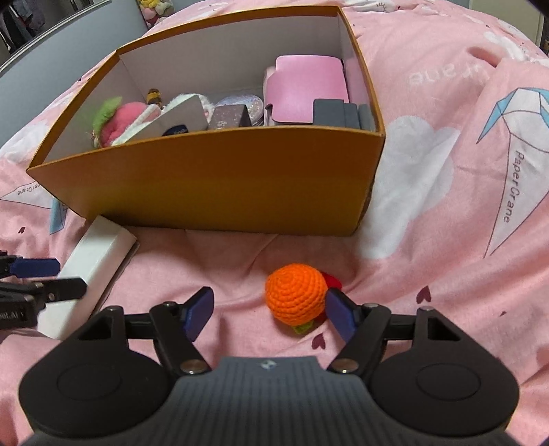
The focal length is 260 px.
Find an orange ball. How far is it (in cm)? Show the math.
Position in the image: (296, 288)
Edges: (269, 308), (324, 280)
Apparent size = √((324 − 269)² + (308 − 280)²) = 62 px
Actual size ≈ 4.0 cm
Depth = focal length × actual size / apparent size = 260 × 4.0 / 62 = 16.8 cm
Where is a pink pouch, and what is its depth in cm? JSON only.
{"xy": [300, 79], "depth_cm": 22.2}
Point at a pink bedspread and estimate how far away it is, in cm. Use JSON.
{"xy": [456, 220], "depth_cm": 14.7}
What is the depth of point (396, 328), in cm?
7.9
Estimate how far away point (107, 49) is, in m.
1.21
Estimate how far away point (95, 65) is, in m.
1.17
